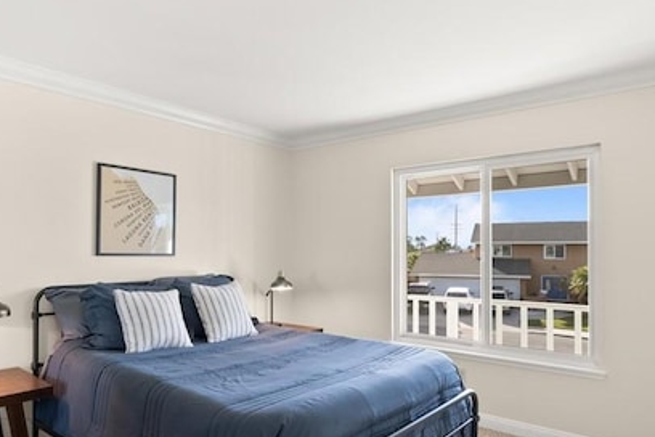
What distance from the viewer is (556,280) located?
12.0 feet

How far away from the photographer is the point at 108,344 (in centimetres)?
270

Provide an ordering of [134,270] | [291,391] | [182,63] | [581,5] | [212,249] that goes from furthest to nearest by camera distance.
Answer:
[212,249]
[134,270]
[182,63]
[581,5]
[291,391]

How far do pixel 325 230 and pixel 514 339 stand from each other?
1.91 metres

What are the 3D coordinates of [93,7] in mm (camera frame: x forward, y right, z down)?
(2281, -1119, -1004)

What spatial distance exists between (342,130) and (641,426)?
124 inches

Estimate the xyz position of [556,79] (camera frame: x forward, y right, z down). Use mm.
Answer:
(3396, 1484, -901)

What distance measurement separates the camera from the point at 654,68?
321cm

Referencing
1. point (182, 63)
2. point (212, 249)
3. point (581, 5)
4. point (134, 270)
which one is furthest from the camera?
point (212, 249)

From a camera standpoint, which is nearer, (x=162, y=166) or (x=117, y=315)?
(x=117, y=315)

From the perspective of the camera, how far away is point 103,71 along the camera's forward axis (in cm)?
306

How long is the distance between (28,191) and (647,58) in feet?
12.6

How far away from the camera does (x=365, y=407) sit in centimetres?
201

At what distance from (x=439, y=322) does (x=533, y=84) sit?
2.00 m

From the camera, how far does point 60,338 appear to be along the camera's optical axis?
2.92 metres

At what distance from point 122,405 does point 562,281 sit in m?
3.06

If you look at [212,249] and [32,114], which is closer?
[32,114]

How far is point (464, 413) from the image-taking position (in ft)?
8.63

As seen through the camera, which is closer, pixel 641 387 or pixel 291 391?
pixel 291 391

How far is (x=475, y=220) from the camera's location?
404cm

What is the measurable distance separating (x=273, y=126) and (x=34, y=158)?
2.06m

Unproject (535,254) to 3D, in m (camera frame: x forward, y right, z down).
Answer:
(3.76, 1.53, 0.28)

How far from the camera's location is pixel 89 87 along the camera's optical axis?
3238 mm
